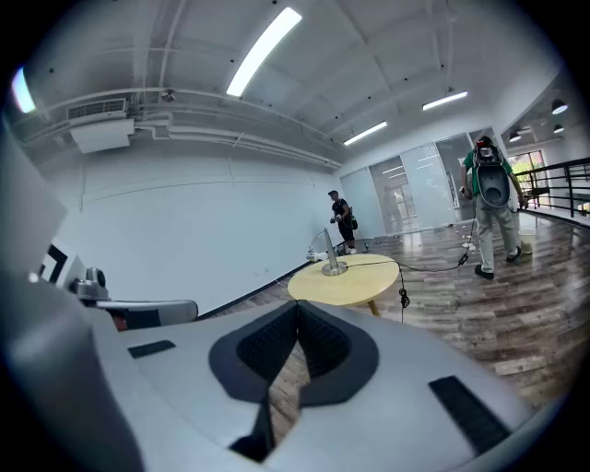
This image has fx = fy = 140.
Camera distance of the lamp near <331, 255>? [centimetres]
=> 78.2 centimetres
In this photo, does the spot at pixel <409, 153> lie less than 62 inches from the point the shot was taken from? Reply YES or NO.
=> NO
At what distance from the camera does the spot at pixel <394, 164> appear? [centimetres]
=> 354.4 centimetres
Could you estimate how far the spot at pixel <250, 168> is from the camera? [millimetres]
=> 2801 millimetres
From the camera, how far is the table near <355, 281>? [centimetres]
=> 59.4 centimetres
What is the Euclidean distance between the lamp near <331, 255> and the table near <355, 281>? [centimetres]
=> 22.0 centimetres
